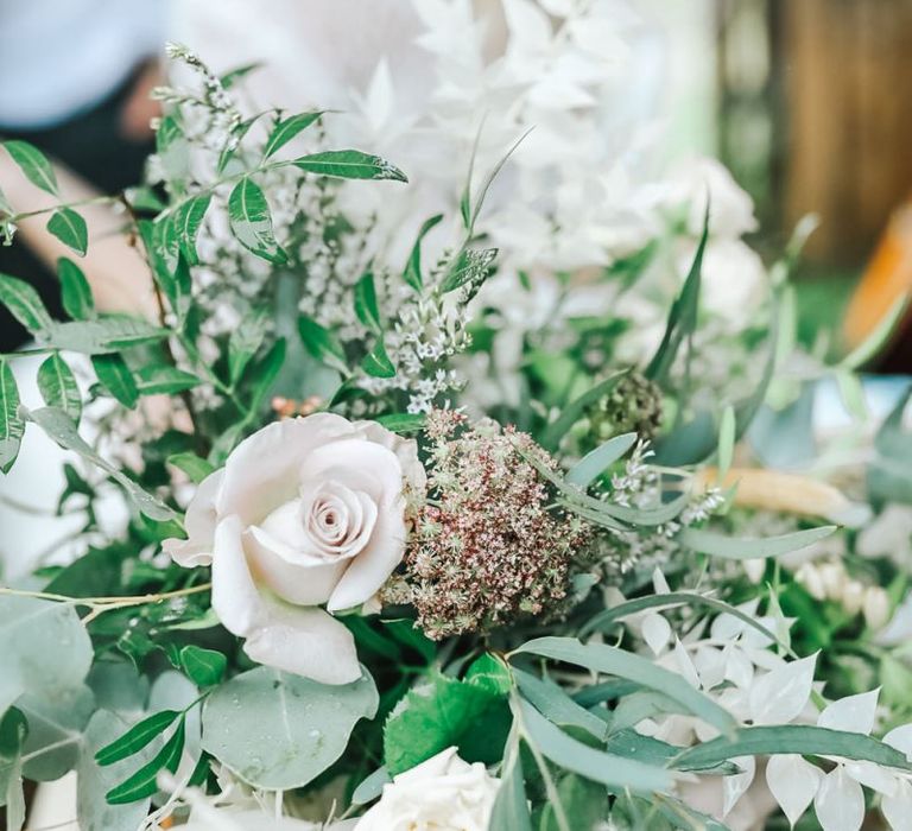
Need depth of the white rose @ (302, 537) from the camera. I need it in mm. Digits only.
418
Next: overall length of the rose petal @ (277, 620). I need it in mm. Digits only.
54
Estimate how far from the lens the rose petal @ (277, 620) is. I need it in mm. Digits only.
418
